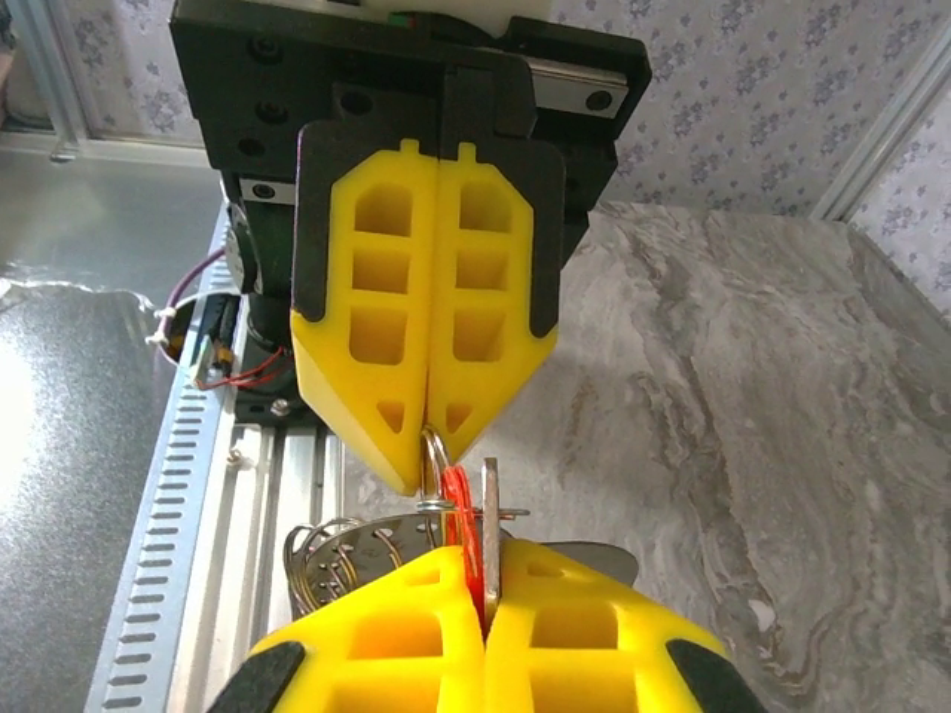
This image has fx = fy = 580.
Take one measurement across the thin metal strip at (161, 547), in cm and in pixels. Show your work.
True size ≈ 4.0 cm
Opposite edges: (131, 540), (192, 555)
Apparent size = √((192 - 131)² + (555 - 540)²) = 63 px
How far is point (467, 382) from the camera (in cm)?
10.9
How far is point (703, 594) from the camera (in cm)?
40.7
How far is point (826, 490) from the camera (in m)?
0.491
